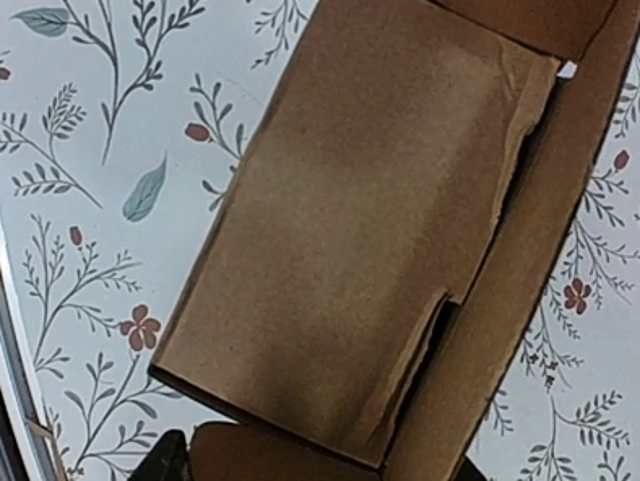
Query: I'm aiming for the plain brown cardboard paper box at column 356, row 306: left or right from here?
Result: right
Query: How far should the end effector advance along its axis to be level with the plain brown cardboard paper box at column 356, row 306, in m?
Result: about 0.033 meters
